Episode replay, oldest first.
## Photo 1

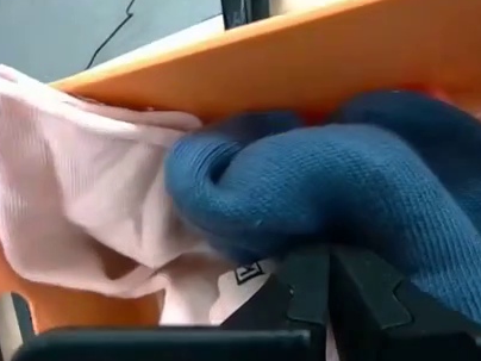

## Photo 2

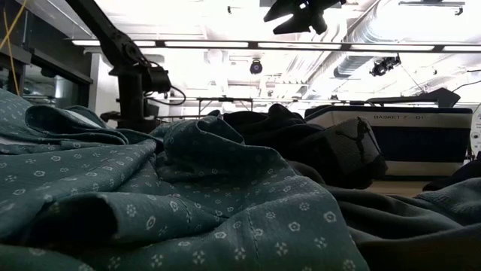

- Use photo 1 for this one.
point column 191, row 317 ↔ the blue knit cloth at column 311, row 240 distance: 56 mm
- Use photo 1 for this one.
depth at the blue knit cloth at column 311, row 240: 94 mm
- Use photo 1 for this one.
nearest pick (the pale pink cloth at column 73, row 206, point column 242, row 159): Point column 242, row 159
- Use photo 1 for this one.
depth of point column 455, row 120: 100 mm
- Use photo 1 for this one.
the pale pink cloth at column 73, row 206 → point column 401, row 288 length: 94 mm
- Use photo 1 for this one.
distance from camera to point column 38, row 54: 1315 mm
